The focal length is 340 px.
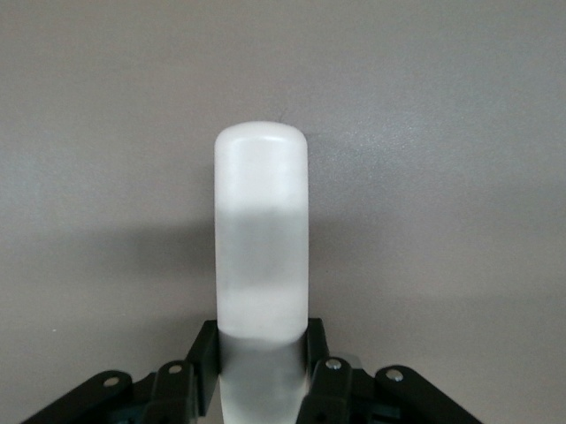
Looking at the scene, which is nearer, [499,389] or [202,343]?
[202,343]

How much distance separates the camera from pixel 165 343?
20.5 centimetres

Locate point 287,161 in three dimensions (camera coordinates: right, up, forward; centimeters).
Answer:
(0.1, 2.0, 13.3)

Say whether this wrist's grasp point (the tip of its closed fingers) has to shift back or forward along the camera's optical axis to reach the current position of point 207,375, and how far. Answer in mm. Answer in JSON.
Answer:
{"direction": "back", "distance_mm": 35}

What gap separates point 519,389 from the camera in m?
0.195

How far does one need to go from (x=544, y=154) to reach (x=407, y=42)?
0.316 feet

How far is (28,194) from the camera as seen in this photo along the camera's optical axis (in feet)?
0.665

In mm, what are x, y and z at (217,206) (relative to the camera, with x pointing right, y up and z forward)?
(-28, 3, 140)

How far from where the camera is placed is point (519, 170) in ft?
0.610

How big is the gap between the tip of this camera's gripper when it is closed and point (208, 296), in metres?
0.052

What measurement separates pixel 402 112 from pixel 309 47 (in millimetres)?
63

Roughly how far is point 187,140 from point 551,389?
25.2 cm

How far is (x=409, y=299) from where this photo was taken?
0.639 feet

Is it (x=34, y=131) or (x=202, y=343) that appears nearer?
(x=202, y=343)

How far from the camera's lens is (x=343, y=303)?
0.646 feet

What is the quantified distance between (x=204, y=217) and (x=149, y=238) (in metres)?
0.036

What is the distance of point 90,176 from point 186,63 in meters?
0.086

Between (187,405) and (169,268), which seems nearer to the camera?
(187,405)

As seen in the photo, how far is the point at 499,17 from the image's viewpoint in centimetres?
18.1

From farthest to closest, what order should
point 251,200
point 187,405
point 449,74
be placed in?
point 449,74 → point 251,200 → point 187,405

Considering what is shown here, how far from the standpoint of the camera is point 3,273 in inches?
8.16

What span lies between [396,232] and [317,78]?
0.097m

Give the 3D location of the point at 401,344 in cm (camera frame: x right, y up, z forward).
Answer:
(6.7, -7.6, 19.7)

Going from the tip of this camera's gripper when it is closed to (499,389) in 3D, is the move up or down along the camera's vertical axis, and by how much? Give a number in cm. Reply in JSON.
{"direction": "down", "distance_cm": 4.2}

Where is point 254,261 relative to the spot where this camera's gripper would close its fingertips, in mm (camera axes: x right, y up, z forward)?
(-1, 41, -29)

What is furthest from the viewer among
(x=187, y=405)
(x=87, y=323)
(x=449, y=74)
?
(x=87, y=323)

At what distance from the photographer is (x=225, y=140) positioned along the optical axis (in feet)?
0.436
